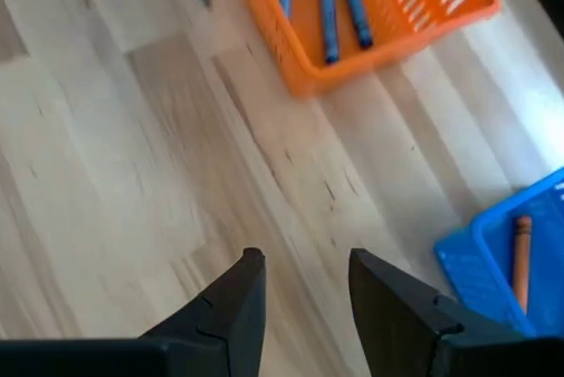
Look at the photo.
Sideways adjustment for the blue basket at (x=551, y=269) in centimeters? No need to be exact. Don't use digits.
sixteen centimetres right
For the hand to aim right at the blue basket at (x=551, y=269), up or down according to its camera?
down
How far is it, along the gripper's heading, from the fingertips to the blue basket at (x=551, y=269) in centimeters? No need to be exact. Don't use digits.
ten centimetres
